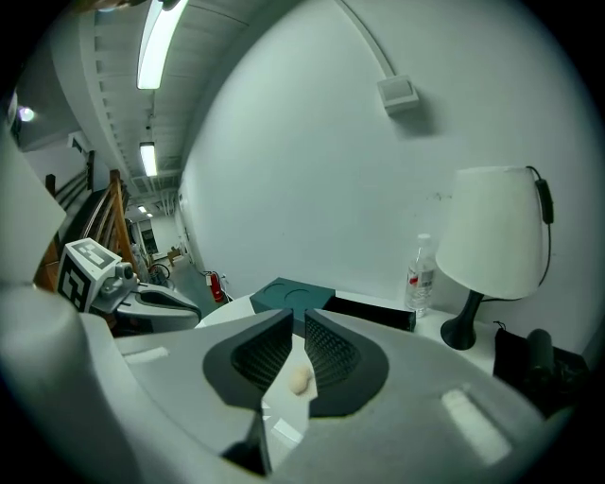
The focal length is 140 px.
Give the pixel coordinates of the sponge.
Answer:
(300,381)

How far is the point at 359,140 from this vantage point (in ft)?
1.090

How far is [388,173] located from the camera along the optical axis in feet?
1.039

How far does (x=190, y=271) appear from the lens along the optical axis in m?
3.146

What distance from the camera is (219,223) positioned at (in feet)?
3.964

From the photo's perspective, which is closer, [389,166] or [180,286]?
[389,166]

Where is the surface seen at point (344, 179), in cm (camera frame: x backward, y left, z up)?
(-40.1, -13.7, 18.6)

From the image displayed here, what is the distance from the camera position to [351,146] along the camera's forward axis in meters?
0.354

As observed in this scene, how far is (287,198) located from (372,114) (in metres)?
0.418

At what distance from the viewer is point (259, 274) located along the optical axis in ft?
3.058

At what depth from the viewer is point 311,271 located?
60.4 cm

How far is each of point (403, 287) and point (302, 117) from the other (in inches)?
25.78

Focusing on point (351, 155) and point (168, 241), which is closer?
point (351, 155)

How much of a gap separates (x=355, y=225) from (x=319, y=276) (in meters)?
0.268

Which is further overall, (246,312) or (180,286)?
(180,286)

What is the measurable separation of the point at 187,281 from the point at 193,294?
2.737 ft

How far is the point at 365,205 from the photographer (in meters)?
0.385

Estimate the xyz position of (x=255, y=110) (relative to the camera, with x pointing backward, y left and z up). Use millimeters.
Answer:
(-546, 216, 649)
